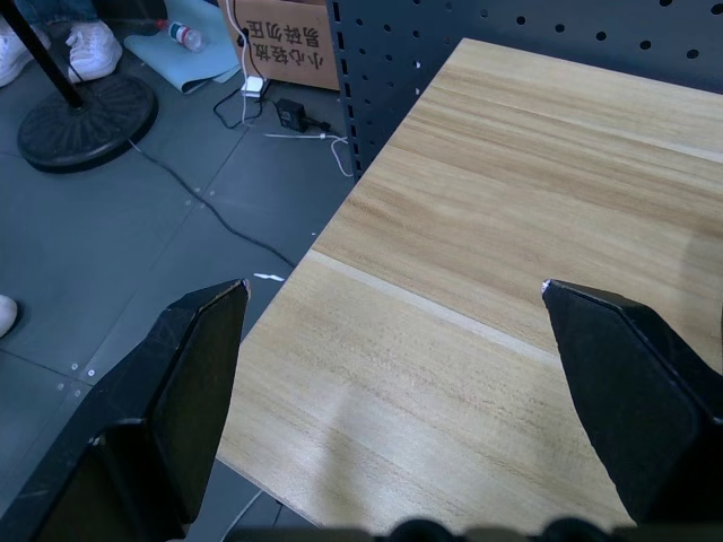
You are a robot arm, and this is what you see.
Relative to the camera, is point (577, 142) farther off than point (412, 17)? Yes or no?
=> no
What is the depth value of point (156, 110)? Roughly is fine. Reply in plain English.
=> Looks like 1146 mm.
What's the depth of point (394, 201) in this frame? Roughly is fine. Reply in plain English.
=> I'd say 257 mm.
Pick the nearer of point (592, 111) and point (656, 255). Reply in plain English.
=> Point (656, 255) is closest.
